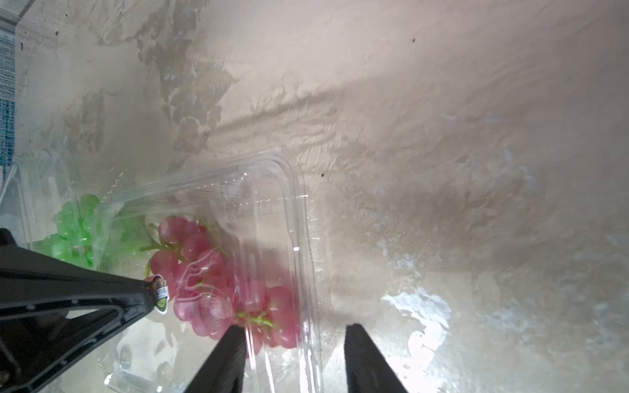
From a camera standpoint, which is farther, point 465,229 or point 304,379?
point 304,379

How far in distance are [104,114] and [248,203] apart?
274mm

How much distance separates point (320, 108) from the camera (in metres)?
0.171

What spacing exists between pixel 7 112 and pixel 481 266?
2.984 feet

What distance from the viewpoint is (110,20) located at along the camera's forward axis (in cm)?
30.7

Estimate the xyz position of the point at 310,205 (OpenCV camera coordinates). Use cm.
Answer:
(-0.4, 0.6, 17.4)

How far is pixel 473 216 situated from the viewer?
5.23 inches

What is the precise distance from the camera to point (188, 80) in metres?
0.234

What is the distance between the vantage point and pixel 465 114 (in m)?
0.135

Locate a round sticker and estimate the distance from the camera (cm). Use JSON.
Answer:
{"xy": [161, 291], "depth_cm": 15.4}

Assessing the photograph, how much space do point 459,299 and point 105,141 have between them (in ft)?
1.336

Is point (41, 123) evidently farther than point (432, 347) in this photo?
Yes

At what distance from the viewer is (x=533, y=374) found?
0.122 m

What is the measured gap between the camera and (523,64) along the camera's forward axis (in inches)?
4.95

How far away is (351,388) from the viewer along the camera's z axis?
9.7 cm

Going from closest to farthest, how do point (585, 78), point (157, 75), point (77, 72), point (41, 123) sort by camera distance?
point (585, 78) < point (157, 75) < point (77, 72) < point (41, 123)

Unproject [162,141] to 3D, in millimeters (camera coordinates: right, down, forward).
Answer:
(-160, -54, 252)

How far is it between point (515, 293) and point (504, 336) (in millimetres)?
20
